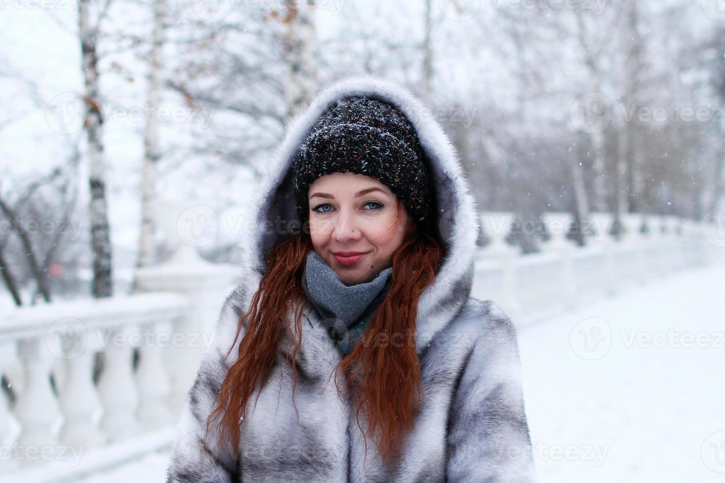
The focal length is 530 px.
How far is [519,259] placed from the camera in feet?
28.1

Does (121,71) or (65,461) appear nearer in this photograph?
(65,461)

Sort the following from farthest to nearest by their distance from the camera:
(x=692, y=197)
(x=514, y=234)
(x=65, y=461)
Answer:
(x=692, y=197)
(x=514, y=234)
(x=65, y=461)

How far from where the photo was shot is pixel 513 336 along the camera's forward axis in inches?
54.1

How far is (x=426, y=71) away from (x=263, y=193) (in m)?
9.27

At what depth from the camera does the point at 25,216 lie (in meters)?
12.5

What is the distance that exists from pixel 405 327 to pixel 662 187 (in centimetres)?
3022

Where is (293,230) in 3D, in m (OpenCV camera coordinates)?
(-0.21, -0.03, 1.59)

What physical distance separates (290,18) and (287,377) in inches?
234

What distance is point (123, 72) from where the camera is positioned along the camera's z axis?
6.04 meters

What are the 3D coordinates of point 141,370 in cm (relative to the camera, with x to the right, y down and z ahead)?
(-162, 95, 387)

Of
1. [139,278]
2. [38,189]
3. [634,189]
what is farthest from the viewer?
[634,189]

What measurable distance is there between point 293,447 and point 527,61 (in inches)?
549

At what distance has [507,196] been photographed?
22.7 m

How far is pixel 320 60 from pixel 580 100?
8751mm

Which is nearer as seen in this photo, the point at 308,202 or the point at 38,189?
the point at 308,202

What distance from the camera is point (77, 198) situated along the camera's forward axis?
12797mm

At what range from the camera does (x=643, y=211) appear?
23.8 m

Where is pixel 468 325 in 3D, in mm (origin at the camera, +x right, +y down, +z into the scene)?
(275, 217, 1362)

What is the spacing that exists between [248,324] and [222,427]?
0.26m

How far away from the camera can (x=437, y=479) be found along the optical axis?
49.4 inches

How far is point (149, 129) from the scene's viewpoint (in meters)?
6.86

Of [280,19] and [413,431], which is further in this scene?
[280,19]
